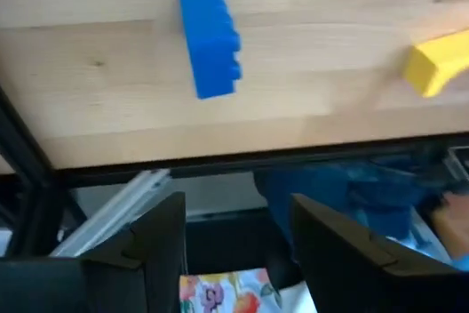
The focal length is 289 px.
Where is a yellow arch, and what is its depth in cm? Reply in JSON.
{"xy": [440, 59], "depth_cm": 20.0}
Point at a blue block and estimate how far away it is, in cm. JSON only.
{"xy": [209, 42], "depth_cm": 12.9}
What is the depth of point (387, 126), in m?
0.293
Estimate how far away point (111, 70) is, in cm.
20.8
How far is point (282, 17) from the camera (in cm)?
19.1
